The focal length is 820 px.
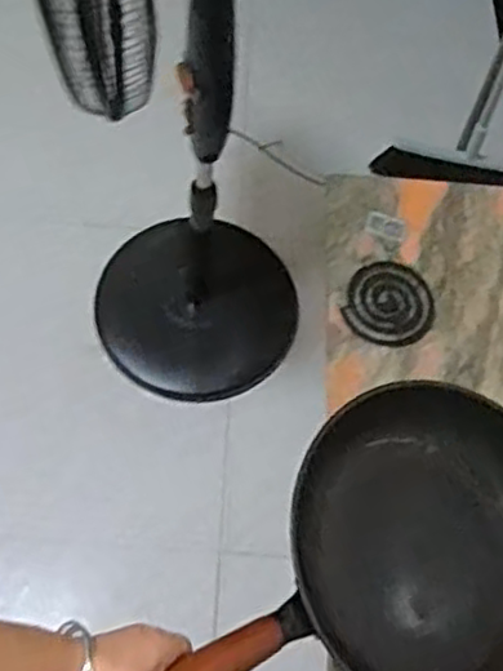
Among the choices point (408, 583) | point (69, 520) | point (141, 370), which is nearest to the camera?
point (408, 583)

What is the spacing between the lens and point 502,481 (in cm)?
83.5

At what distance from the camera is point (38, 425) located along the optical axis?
4.727ft

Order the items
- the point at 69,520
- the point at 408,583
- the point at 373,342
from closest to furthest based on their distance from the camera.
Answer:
1. the point at 408,583
2. the point at 373,342
3. the point at 69,520

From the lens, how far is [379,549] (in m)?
0.841

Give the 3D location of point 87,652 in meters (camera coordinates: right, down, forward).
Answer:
(-0.112, 0.210, 0.577)

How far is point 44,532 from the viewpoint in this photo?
1348 millimetres

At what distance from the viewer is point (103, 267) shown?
158.4 cm

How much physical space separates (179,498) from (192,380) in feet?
0.701

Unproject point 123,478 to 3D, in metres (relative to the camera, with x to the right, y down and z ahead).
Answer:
(-0.217, 0.234, 1.404)

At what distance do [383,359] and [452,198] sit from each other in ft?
0.859

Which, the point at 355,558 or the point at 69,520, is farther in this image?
the point at 69,520

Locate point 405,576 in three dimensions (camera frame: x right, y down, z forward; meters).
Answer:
(0.148, 0.229, 0.829)

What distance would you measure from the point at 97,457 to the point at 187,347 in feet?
0.819

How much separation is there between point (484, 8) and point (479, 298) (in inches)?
58.02

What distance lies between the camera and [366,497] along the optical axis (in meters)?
0.856

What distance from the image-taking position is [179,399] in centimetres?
147.1

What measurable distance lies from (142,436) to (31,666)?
91.3cm

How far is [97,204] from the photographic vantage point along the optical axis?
1.645m

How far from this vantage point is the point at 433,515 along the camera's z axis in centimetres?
84.1

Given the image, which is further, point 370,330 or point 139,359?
point 139,359

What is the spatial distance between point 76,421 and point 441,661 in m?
0.831

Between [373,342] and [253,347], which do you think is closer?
[373,342]
